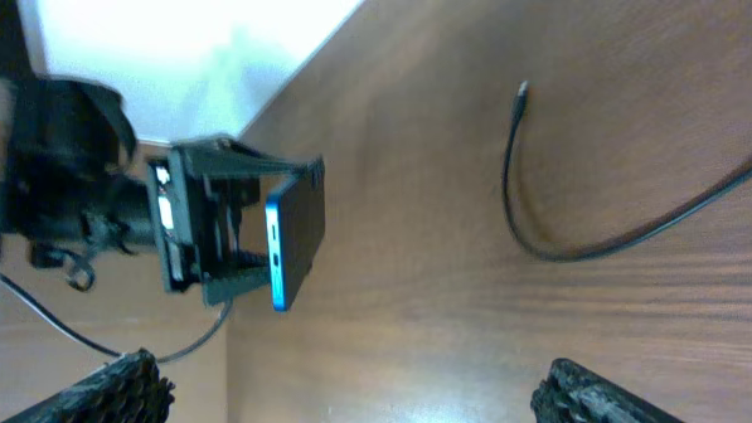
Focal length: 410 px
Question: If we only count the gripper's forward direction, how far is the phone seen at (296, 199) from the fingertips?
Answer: 17.4 centimeters

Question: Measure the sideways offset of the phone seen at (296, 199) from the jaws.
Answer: Left by 3.9 centimeters

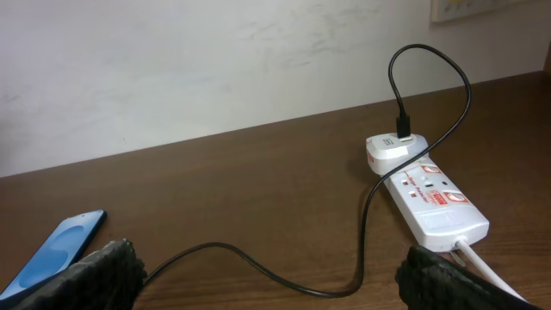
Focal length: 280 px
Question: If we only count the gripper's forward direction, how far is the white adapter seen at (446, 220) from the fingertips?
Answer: 14.9 centimeters

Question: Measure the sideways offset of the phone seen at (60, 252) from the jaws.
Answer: Left by 28.8 centimeters

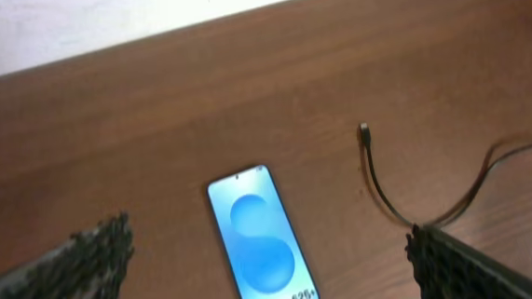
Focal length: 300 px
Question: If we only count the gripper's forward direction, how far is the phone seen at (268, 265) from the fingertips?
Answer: 15.3 centimeters

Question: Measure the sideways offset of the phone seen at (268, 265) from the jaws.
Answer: Left by 0.8 centimeters

